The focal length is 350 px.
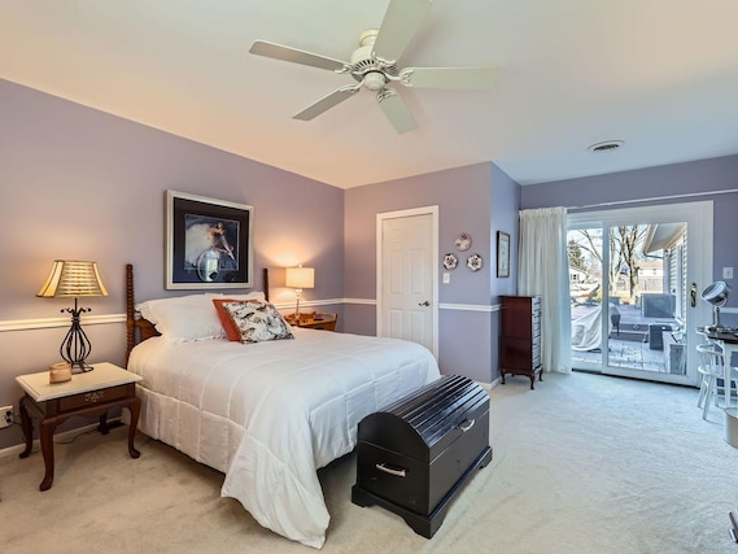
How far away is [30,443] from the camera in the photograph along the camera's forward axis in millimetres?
2440

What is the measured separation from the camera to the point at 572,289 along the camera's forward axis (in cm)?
464

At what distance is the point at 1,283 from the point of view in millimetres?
2426

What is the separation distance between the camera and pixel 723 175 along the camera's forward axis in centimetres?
364

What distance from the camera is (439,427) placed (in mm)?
1806

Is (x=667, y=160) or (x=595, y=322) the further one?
(x=595, y=322)

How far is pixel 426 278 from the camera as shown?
4361 millimetres

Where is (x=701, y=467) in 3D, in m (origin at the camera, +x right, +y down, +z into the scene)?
(2.17, 1.24, 2.27)

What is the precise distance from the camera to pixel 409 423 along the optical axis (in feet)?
5.66

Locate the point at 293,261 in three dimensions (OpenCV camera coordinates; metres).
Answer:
(-0.92, -0.19, 4.38)

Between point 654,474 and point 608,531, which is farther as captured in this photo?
point 654,474

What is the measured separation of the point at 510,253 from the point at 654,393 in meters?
2.11

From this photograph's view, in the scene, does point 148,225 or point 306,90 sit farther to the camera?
point 148,225

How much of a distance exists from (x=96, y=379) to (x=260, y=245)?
2.03m

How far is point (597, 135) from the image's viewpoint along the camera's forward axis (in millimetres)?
3154

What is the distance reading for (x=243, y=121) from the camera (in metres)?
2.96

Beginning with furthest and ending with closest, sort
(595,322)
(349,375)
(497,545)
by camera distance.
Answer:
1. (595,322)
2. (349,375)
3. (497,545)

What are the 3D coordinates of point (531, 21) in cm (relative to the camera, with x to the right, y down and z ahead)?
(81, -127, 175)

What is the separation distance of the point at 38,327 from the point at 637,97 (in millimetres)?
4553

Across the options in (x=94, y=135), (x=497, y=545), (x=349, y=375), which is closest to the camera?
(x=497, y=545)

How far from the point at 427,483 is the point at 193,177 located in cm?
325

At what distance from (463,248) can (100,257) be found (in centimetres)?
342

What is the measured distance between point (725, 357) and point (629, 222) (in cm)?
191
